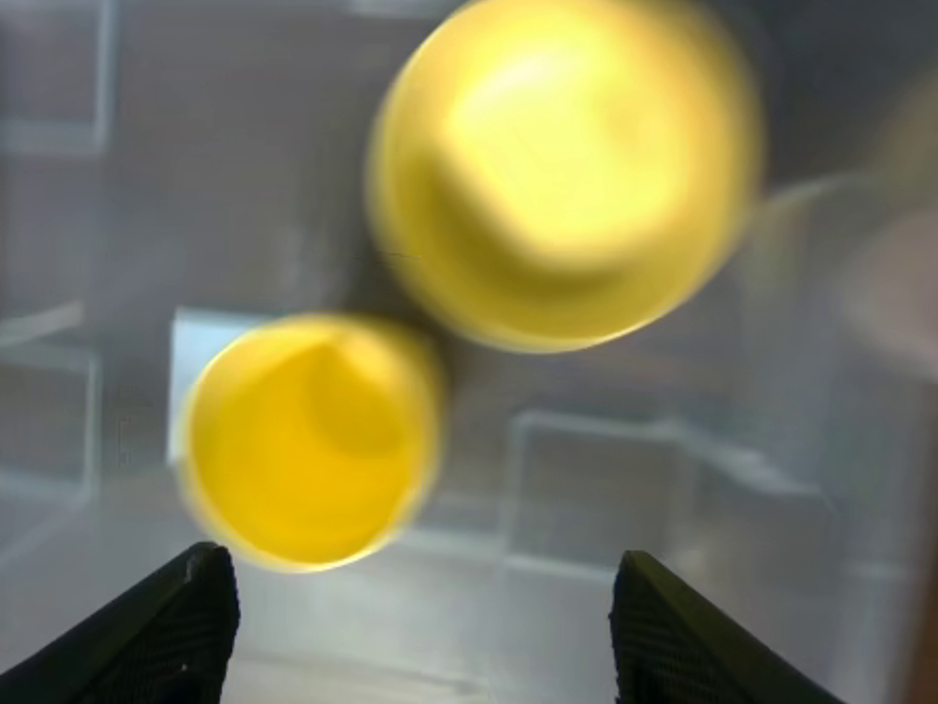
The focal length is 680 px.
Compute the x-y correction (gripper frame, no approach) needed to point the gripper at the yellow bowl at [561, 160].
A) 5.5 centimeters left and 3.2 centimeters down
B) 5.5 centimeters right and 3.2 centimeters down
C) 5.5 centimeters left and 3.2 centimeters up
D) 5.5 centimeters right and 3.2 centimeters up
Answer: D
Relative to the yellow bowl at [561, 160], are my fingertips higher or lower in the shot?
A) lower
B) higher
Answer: A
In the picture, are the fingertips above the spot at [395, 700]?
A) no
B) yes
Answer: B
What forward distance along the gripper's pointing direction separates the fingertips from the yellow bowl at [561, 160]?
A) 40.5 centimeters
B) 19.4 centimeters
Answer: B
